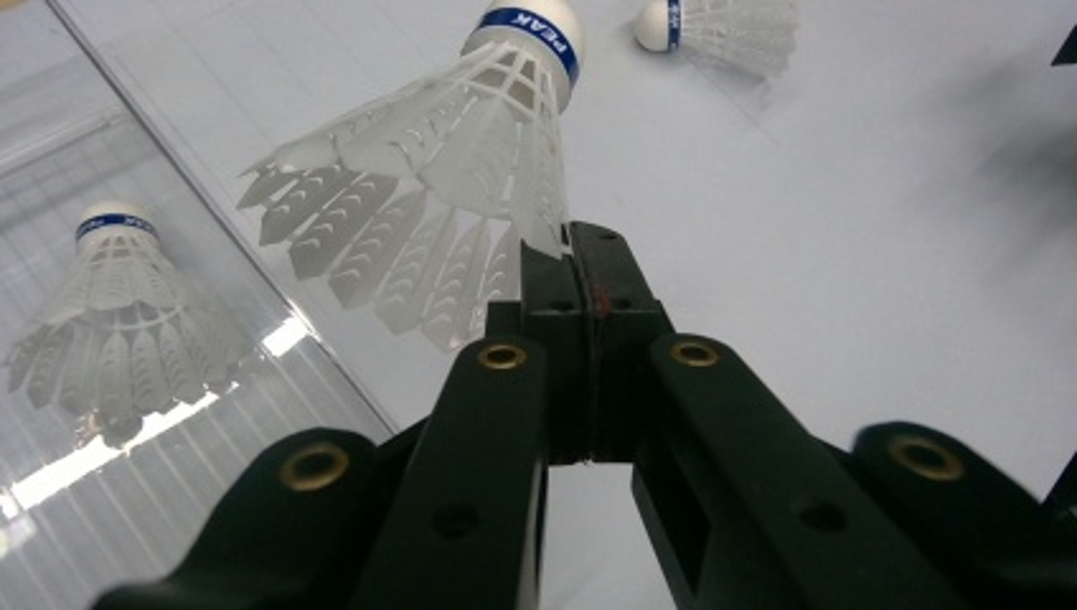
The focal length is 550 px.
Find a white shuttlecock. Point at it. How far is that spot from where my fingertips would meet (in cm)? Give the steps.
Where the fingertips would meet: at (563, 281), depth ≈ 10.8 cm
White shuttlecock: at (735, 31), depth ≈ 28.1 cm
Forward = object depth − fingertip depth = 28.1 − 10.8 = 17.3 cm
Right of the fingertips ≈ 9.6 cm
Down from the fingertips ≈ -13.6 cm
Straight-line distance = √(forward² + right² + down²) = √(17.3² + 9.6² + (-13.6)²) = 24.0 cm
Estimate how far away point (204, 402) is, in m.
0.218
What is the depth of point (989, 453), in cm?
26.3
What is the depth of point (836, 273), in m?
0.282
